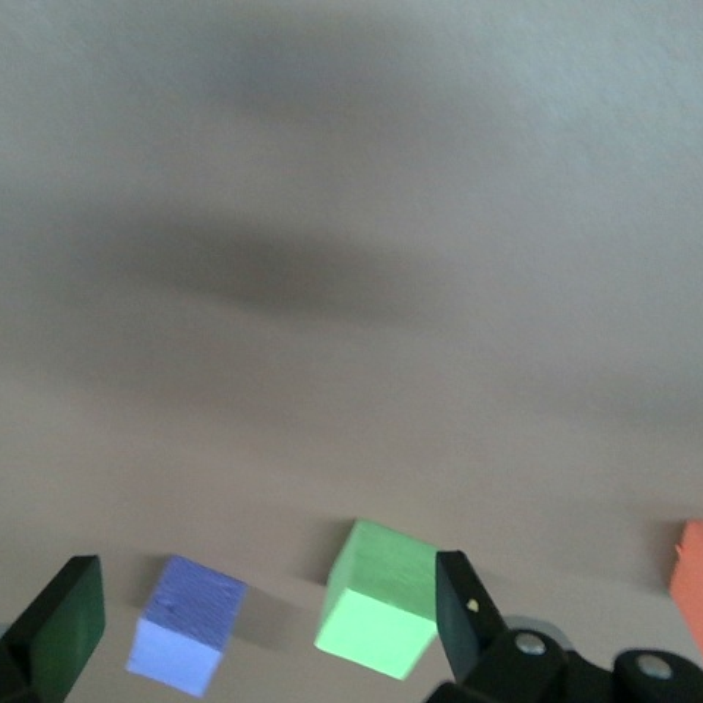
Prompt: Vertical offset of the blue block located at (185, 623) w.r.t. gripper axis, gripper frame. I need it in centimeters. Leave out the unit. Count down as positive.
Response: +14.7

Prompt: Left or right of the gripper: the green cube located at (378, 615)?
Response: right

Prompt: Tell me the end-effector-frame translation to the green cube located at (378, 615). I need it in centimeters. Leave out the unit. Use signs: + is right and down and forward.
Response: [+5.3, +11.2, +15.3]

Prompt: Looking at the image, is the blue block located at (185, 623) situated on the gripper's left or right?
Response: left

